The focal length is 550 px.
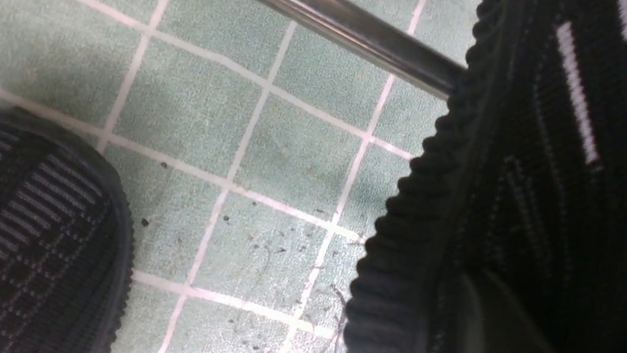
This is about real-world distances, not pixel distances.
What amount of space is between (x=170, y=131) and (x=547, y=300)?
14.6cm

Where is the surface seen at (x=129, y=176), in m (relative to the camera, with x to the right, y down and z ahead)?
(-0.066, 0.000, 0.196)

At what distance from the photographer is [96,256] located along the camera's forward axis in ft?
0.547

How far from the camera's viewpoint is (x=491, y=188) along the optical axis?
99 millimetres

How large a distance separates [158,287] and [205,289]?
17mm

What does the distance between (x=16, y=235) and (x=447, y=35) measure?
0.588 ft

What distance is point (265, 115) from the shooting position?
21.2cm

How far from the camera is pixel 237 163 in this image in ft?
0.687

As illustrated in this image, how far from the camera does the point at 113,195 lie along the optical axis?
169 millimetres

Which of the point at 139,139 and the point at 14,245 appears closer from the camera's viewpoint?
the point at 14,245

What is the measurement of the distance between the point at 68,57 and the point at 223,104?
55 mm

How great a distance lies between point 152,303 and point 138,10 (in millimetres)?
105

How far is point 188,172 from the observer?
20.3cm

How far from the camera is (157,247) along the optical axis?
200 mm

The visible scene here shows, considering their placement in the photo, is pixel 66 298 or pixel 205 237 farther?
pixel 205 237

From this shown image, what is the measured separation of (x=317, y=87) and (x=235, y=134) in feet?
0.125

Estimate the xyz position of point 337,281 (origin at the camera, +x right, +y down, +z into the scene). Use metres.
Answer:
(0.010, 0.042, 0.225)

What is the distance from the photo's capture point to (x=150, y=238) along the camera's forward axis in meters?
0.199

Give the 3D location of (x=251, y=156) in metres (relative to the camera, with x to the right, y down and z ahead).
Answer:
(-0.024, -0.008, 0.211)

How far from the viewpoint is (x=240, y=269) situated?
211 mm
